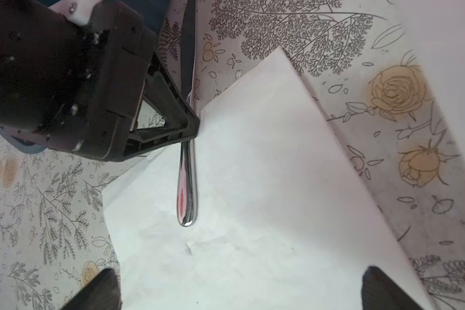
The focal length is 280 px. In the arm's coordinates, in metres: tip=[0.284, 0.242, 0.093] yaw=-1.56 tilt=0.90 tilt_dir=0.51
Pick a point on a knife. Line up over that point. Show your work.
Knife: pixel (186, 184)
Spot straight below the gripper: (308, 257)
Error right in the image ≈ -0.092 m
Error up in the image ≈ 0.043 m
Image right, in the arm's axes = (cos(yaw), sin(yaw)) = (cos(-1.56), sin(-1.56)) = (0.011, -1.000)
Image up, in the arm's axes = (-sin(yaw), cos(yaw)) = (1.000, 0.011)
Move = error right × image right + error up × image up = -0.092 × (0.011, -1.000) + 0.043 × (1.000, 0.011) = (0.042, 0.092) m
Target = tip + move = (0.284, 0.242) + (0.042, 0.092) = (0.326, 0.334) m
Distance to move = √(0.042² + 0.092²) = 0.101 m
Lined up already (within 0.02 m)? 0.101 ≥ 0.02, so no
